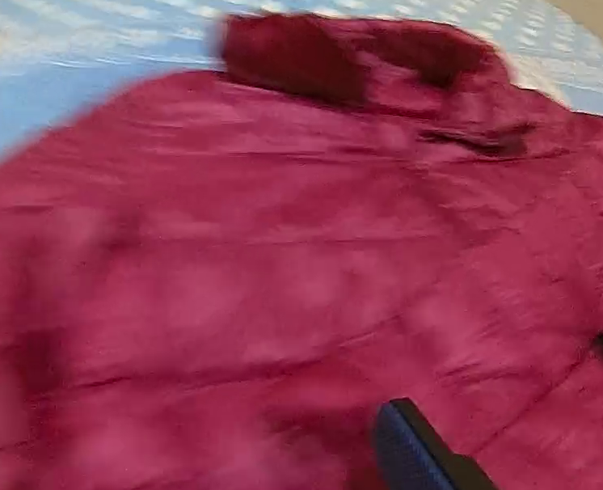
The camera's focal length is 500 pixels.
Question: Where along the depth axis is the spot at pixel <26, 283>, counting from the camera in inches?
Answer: 6.6 in.

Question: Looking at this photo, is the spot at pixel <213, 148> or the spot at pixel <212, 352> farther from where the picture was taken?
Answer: The spot at pixel <213, 148>.

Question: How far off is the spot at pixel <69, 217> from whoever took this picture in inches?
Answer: 7.5 in.

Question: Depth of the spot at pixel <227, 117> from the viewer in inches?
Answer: 11.1 in.

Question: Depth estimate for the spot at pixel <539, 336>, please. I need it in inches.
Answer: 8.1 in.

